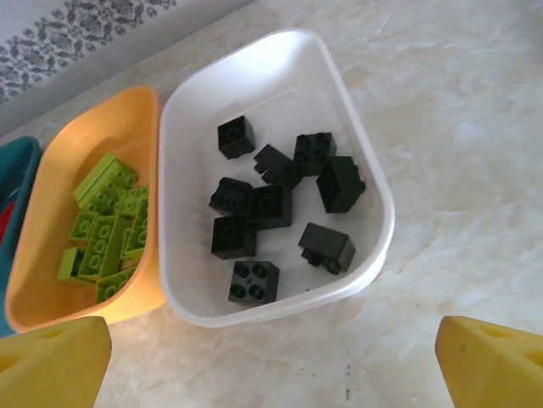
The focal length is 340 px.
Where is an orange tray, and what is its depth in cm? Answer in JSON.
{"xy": [121, 127], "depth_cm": 40.2}
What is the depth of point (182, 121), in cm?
33.1
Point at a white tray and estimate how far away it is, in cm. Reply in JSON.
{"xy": [282, 81], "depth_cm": 33.6}
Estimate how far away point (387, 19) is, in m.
0.345
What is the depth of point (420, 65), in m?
0.302
